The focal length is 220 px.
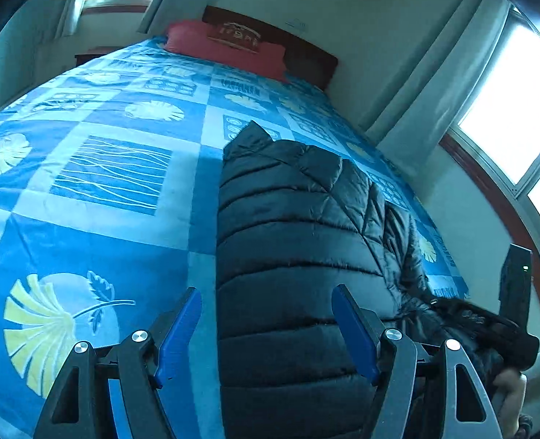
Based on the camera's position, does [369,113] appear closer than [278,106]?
No

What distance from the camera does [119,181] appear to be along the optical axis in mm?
236

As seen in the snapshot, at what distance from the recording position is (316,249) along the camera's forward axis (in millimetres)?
168

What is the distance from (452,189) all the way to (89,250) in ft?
3.388

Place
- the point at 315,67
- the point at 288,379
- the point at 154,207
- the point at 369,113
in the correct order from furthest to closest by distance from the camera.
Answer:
the point at 315,67 → the point at 369,113 → the point at 154,207 → the point at 288,379

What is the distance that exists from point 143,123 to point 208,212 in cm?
23.7

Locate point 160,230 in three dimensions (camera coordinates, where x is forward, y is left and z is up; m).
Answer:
(0.223, 0.120, -0.011)

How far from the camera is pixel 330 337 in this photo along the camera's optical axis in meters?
0.125

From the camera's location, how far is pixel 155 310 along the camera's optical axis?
167 millimetres

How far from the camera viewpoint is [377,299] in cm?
16.6

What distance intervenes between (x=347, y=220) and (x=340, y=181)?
0.046 m

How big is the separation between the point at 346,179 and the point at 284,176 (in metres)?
0.065

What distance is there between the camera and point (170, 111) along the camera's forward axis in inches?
15.96

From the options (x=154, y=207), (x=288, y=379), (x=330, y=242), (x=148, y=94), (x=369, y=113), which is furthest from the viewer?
(x=369, y=113)

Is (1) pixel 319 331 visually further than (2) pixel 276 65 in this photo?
No

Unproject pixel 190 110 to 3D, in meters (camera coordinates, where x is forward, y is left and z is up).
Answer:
(0.448, 0.180, 0.255)

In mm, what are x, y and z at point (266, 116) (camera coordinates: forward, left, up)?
(609, 10, 304)

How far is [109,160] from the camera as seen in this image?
0.247 m

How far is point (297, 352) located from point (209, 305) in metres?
0.107

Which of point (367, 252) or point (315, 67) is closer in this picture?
point (367, 252)

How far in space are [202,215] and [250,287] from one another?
0.465 ft

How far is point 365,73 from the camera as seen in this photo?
1135mm

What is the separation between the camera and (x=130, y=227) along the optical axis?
20.7 centimetres
